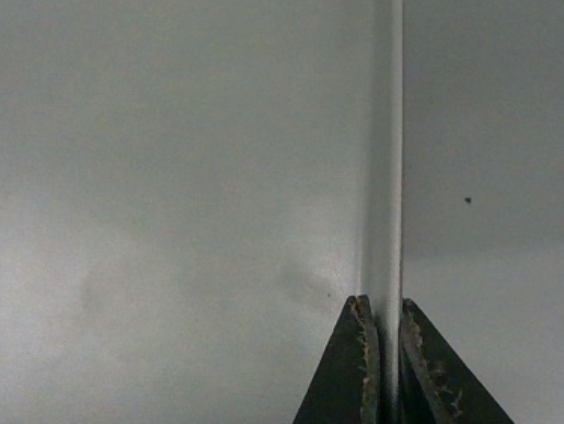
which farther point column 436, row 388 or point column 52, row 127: point column 52, row 127
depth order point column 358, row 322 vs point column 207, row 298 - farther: point column 207, row 298
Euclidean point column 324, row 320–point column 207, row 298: 2.4 centimetres
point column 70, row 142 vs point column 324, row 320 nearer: point column 324, row 320
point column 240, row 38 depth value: 14.3 centimetres
